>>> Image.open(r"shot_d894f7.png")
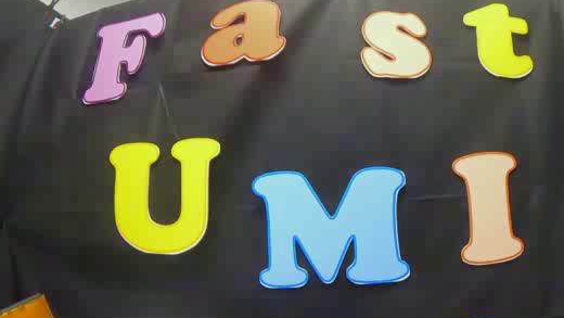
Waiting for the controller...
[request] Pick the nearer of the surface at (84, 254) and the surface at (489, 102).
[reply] the surface at (489, 102)
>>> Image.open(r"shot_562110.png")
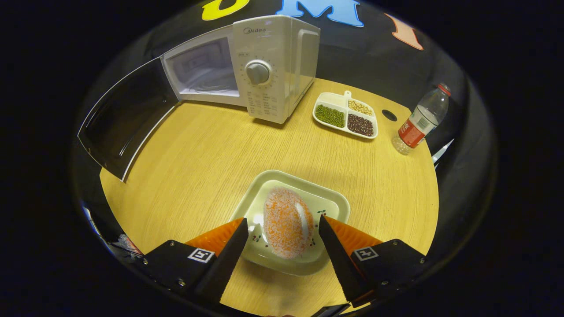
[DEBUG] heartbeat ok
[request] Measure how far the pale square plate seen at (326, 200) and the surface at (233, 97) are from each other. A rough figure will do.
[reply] 29cm
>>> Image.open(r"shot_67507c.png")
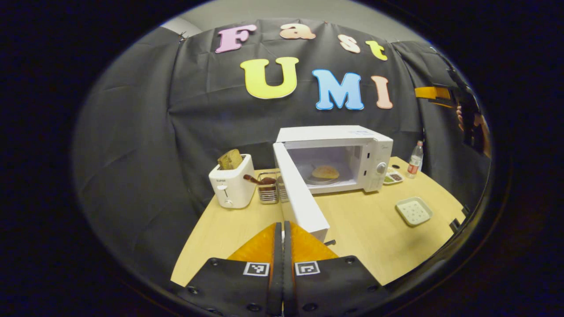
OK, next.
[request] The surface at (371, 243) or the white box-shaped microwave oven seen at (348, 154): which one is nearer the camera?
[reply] the surface at (371, 243)
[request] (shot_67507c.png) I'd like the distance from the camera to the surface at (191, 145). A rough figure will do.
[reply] 70cm
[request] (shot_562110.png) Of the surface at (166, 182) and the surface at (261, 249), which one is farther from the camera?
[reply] the surface at (166, 182)
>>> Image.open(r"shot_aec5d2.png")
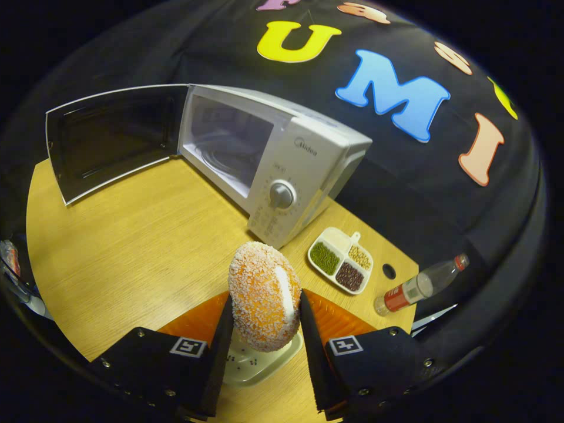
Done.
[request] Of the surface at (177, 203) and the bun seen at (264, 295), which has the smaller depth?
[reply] the bun seen at (264, 295)
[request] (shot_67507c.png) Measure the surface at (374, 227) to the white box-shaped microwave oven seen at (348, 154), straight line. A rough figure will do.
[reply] 39cm
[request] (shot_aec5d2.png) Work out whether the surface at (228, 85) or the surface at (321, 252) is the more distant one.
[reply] the surface at (228, 85)
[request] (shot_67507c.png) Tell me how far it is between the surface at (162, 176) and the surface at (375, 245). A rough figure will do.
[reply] 96cm
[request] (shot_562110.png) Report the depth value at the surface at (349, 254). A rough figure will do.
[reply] 7cm
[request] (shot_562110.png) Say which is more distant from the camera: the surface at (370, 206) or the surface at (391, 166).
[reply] the surface at (391, 166)
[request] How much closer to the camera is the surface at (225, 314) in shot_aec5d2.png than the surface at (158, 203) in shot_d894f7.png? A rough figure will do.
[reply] 69cm
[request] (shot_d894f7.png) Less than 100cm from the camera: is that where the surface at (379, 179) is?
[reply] yep
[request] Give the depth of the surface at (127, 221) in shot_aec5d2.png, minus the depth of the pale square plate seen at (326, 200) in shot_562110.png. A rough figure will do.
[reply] 5cm
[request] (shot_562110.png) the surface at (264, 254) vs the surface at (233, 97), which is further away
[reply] the surface at (233, 97)
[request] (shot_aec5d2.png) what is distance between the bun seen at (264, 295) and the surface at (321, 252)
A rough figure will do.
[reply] 27cm
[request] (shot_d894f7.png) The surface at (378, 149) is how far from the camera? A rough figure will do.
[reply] 72cm
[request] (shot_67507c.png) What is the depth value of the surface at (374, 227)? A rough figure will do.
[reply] 34cm
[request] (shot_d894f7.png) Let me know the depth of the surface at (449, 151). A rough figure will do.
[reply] 69cm
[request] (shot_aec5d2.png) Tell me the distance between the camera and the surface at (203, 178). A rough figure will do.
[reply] 41cm
